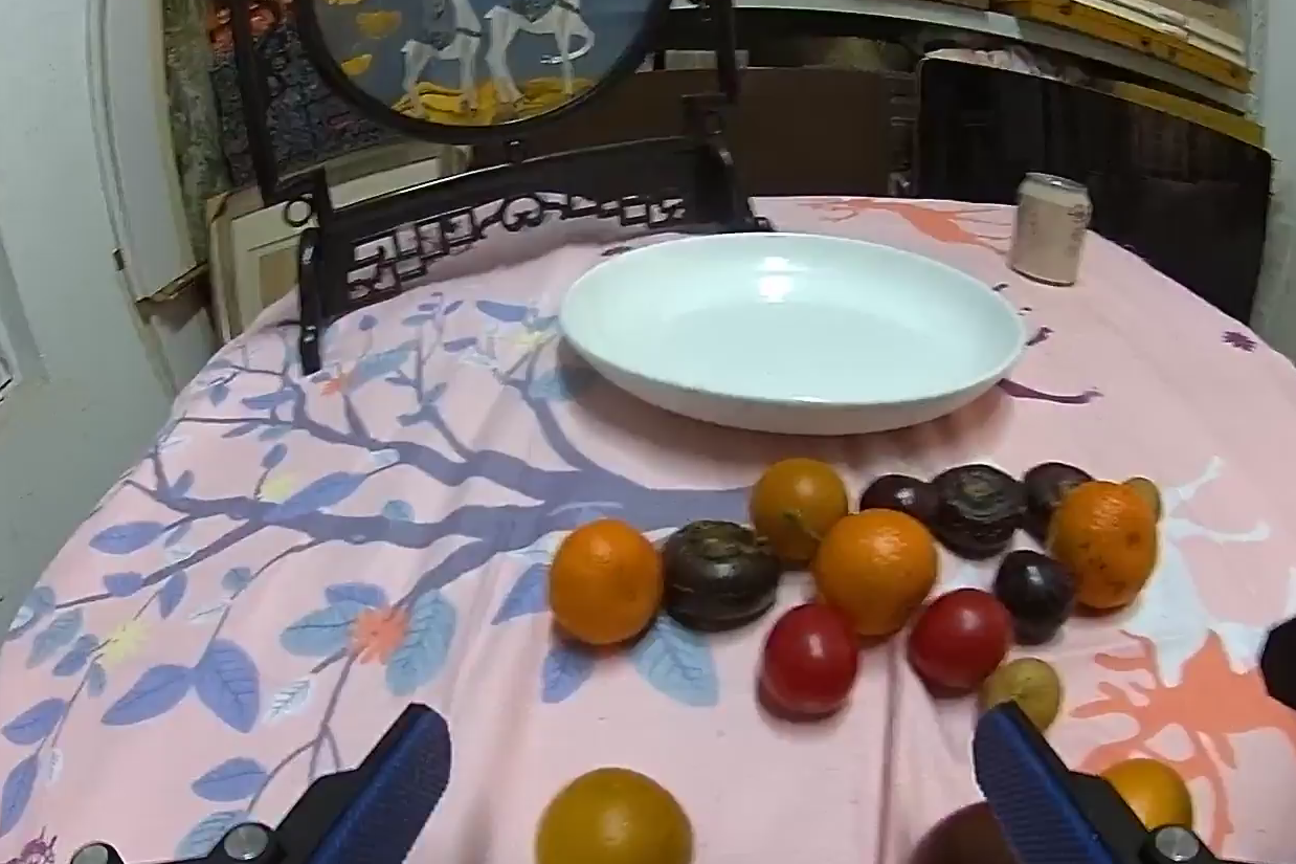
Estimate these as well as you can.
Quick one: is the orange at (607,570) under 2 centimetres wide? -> No.
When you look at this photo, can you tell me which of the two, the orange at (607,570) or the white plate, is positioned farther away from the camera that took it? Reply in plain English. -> The white plate is farther.
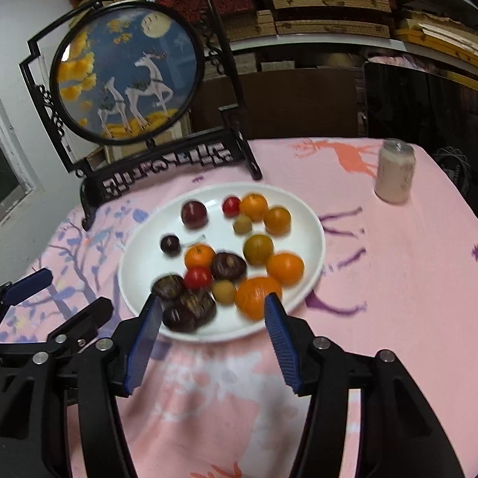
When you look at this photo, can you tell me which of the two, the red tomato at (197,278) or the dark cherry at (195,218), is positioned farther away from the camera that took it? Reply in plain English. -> The dark cherry is farther.
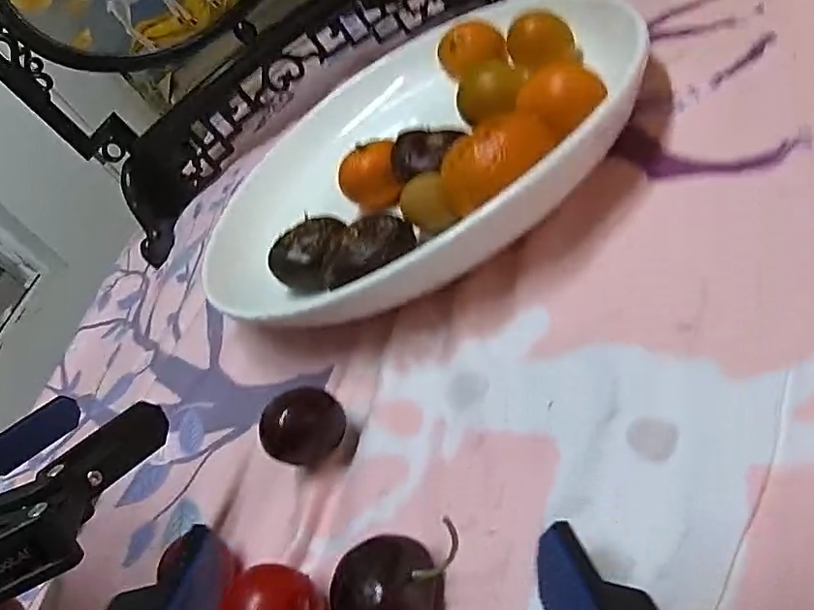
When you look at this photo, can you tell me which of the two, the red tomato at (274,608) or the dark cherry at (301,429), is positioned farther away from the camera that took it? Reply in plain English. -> The dark cherry is farther.
